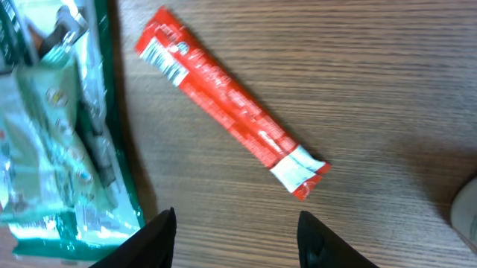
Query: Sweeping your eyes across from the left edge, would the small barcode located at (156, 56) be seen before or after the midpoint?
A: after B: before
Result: B
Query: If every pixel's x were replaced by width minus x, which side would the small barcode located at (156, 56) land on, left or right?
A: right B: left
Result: A
